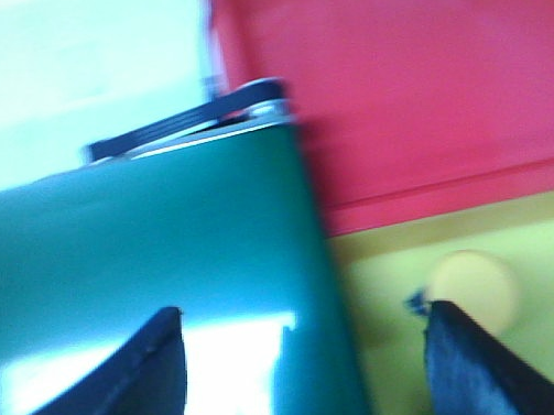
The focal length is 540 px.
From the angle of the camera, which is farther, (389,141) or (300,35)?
(300,35)

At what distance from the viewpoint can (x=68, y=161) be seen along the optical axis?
35.2cm

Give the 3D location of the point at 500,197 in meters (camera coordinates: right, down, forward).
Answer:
(0.120, -0.005, 0.286)

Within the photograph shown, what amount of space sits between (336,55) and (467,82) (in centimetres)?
8.5

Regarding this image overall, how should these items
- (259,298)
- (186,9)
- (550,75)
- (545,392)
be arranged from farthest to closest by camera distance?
(186,9)
(550,75)
(259,298)
(545,392)

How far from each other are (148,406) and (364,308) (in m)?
0.23

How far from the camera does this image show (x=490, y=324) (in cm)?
22.9

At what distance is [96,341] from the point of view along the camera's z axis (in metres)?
0.25

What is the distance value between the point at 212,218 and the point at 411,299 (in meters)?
0.11

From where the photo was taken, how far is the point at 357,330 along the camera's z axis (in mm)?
307

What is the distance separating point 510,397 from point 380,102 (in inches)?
11.05

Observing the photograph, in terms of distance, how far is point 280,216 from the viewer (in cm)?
25.7

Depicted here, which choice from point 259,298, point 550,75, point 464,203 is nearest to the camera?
point 259,298

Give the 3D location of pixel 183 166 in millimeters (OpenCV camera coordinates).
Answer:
(-45, -20, 267)

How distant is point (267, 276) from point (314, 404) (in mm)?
59

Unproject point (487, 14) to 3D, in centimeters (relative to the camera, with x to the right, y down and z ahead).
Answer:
(13.7, -12.5, 34.7)

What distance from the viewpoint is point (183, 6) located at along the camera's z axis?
0.37 m

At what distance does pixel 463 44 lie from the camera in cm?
34.4

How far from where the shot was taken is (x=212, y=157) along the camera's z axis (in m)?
0.27

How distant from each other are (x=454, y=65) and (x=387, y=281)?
14.5 cm

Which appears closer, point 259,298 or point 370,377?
point 259,298

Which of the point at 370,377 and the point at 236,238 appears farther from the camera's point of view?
the point at 370,377

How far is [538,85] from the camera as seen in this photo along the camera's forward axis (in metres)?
0.33
